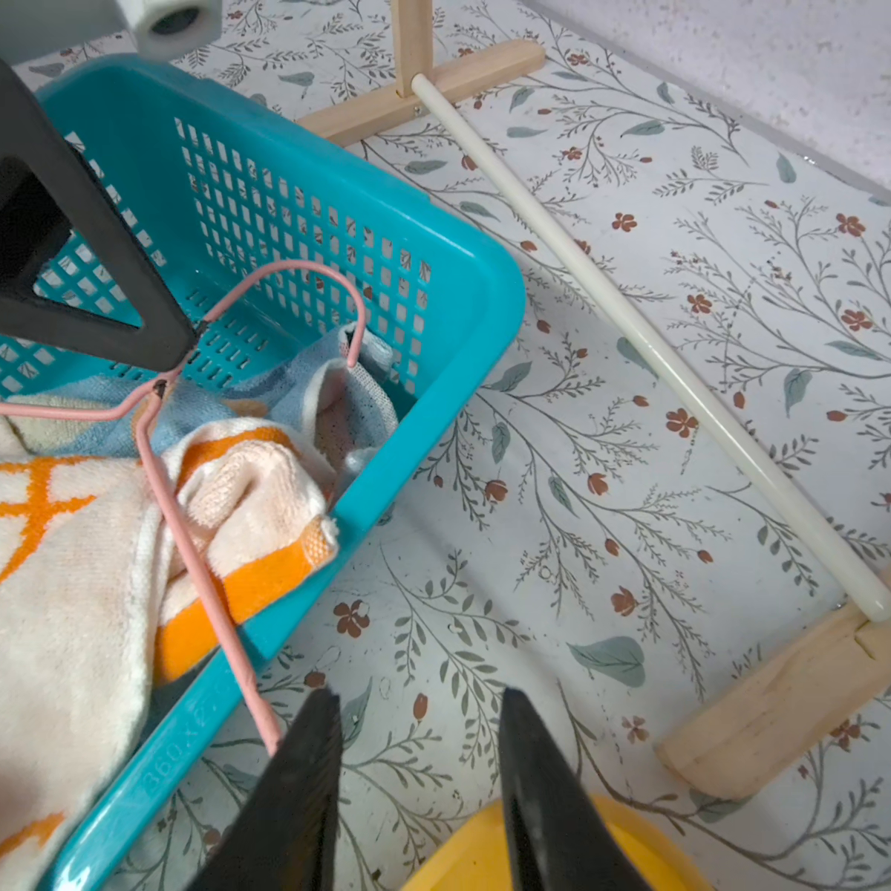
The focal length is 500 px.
From the end effector fingertips to the blue basket at (232, 190) it is 10.3 in.
